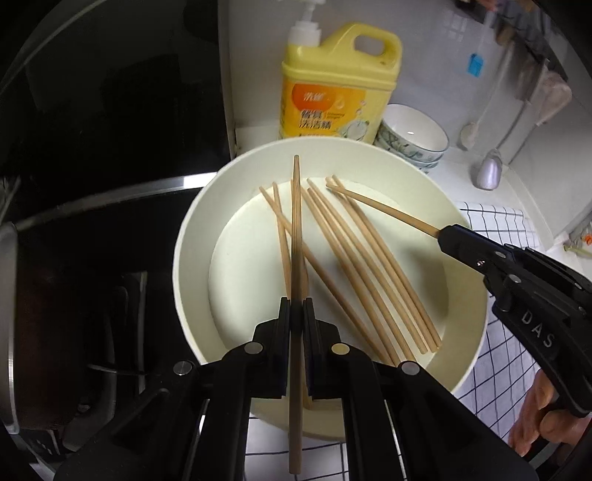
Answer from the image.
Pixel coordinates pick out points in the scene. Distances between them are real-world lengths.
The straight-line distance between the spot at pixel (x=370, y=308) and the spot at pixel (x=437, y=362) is 0.092 metres.
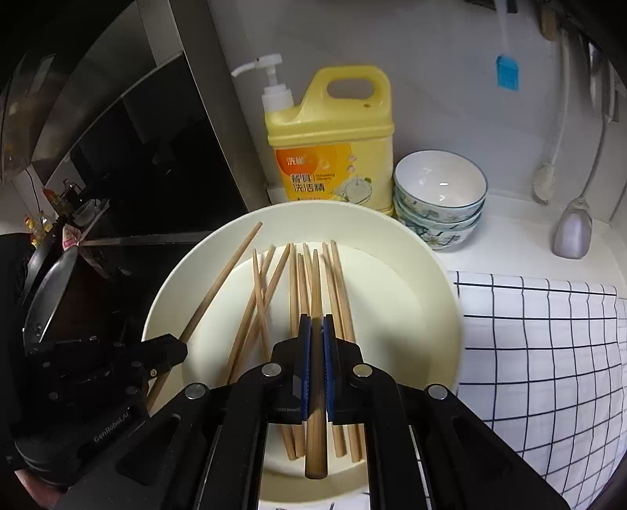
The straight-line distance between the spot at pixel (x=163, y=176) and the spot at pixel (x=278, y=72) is 0.233 metres.
